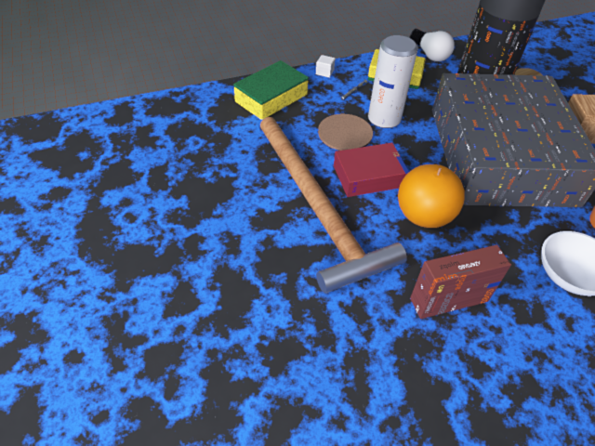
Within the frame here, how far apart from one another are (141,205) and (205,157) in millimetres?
124

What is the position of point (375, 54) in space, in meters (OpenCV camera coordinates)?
(0.137, -0.299, 0.879)

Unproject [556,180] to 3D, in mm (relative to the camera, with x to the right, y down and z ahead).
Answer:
(340, -56, 652)

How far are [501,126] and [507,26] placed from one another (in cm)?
15.7

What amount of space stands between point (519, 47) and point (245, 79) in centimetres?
42.4

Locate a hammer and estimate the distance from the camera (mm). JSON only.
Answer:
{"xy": [332, 222], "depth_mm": 629}

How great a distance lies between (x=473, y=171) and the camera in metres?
0.64

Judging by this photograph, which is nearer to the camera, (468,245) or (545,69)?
(468,245)

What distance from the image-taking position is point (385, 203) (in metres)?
0.69

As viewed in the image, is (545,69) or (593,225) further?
(545,69)

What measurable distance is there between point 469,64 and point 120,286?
2.042 feet

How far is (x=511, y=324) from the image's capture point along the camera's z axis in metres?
0.57

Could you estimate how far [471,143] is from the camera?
0.67 meters

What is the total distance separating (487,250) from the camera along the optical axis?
21.33 inches

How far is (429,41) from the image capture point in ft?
2.93

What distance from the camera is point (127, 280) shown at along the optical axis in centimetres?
59.3

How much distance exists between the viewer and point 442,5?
9.980 feet

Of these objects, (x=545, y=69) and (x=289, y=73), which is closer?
(x=289, y=73)

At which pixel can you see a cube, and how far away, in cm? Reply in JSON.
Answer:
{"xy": [324, 66], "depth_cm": 86.4}
